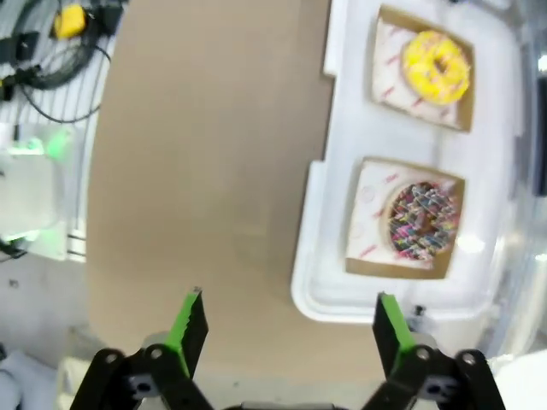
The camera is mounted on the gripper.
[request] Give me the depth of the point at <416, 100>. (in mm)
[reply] The depth is 332 mm.
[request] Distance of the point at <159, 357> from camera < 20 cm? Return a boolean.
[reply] true
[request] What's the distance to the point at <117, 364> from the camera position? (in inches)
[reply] Somewhere near 3.4 in.
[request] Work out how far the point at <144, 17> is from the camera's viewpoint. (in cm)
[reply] The camera is 30.2 cm from the point at <144, 17>.
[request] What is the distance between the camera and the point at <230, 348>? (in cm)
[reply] Estimated at 37.5 cm.
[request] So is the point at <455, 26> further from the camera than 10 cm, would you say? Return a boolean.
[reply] true
